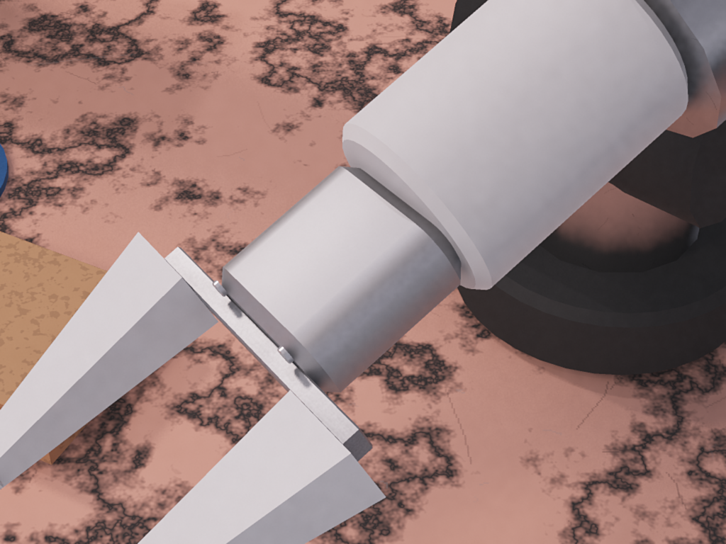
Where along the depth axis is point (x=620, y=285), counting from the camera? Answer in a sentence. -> Measured from the camera, point (x=620, y=285) is 54.4 centimeters away.
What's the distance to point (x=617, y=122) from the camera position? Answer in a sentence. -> The distance between the lens and point (x=617, y=122) is 34.7 centimeters.
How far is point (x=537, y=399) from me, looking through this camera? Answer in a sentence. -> As far as I can tell, point (x=537, y=399) is 54.6 centimeters from the camera.
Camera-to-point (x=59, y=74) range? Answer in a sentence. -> In camera coordinates, point (x=59, y=74) has a depth of 71.7 centimeters.
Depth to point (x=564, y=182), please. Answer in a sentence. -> As far as I can tell, point (x=564, y=182) is 34.7 centimeters from the camera.
